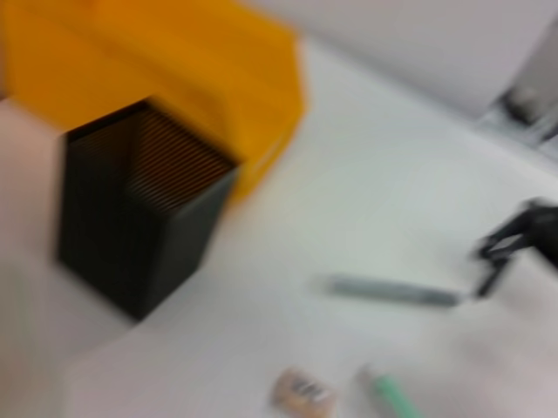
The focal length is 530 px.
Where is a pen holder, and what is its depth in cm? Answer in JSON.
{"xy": [140, 209], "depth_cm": 26.9}
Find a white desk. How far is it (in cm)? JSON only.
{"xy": [366, 199], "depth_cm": 51.7}
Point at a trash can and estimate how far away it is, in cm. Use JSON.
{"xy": [144, 226], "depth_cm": 27.5}
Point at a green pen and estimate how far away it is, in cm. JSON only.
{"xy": [388, 397], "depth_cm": 36.4}
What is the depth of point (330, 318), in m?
0.396
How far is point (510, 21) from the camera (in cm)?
66.7
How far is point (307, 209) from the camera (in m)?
0.475
